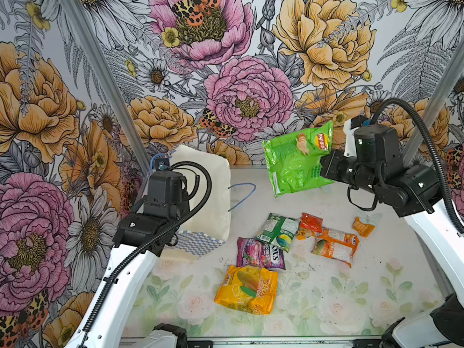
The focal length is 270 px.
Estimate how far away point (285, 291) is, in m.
0.872
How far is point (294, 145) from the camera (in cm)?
70.8
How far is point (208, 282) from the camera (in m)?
0.890
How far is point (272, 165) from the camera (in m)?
0.773
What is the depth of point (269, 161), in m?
0.777
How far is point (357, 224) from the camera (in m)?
1.024
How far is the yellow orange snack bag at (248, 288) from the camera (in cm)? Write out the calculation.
Opposite edges: (242, 311), (253, 266)
Actual size ≈ 14.0 cm
Size in pixels = √((253 − 242)² + (311 − 266)²) = 46 px
Distance = focal length × actual size ÷ size in pixels = 270 × 14.0 ÷ 46 = 82.2 cm
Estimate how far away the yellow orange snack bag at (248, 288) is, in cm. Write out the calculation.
Opposite edges: (221, 281), (275, 294)
Actual size ≈ 17.5 cm
Size in pixels = √((275 − 221)² + (294 − 281)²) = 56 px
Distance = focal length × actual size ÷ size in pixels = 270 × 17.5 ÷ 56 = 84.4 cm
